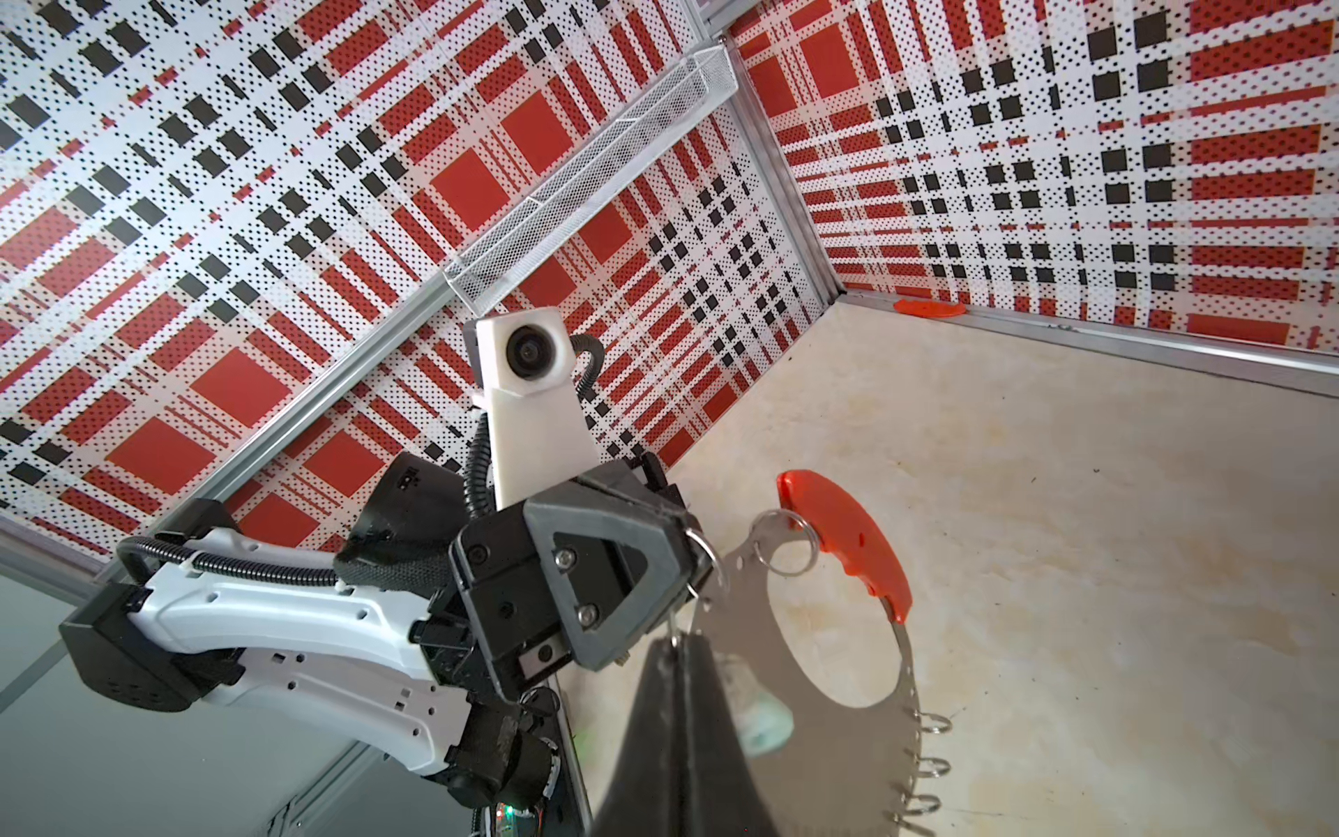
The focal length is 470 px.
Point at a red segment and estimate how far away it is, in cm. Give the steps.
Location: (155, 455)
Edge pixels: (145, 481), (178, 431)
Size in the image = sqrt((178 - 145)^2 + (481 - 431)^2) = 60 px
Actual size: about 6.9 cm
Depth = focal length * actual size / size in the image = 470 * 6.9 / 60 = 54.0 cm
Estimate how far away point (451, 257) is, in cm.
63.2
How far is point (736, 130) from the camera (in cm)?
74.8
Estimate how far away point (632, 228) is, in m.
0.724
